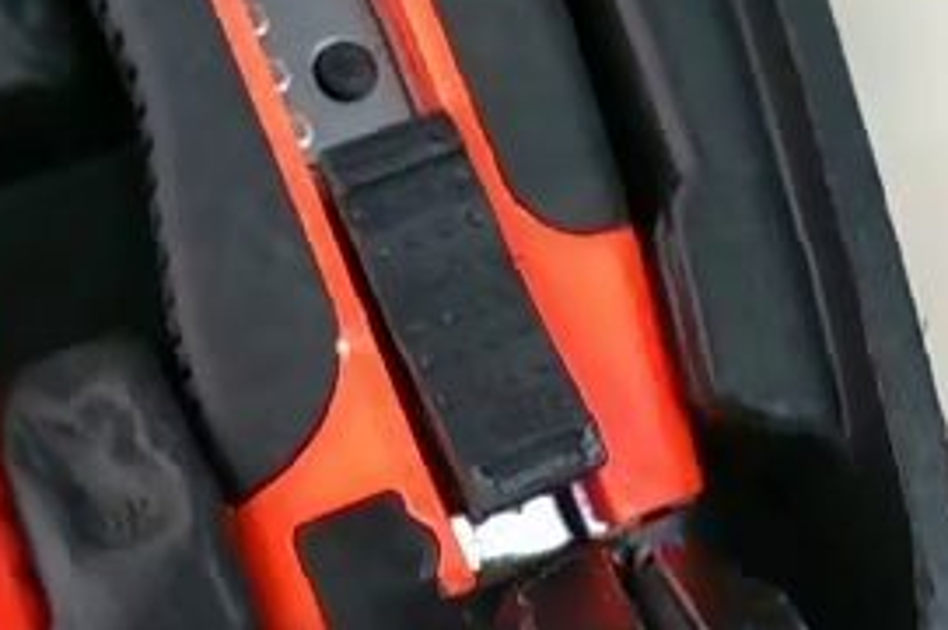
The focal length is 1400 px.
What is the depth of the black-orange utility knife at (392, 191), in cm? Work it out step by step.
True size ≈ 3.4 cm
Edge pixels: (167, 258), (600, 130)
Apparent size = √((600 - 167)² + (258 - 130)²) = 452 px
Depth = focal length · true size / apparent size = 1400 · 3.4 / 452 = 10.5 cm
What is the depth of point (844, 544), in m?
0.10
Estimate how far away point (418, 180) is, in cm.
10.1
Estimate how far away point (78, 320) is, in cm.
11.6
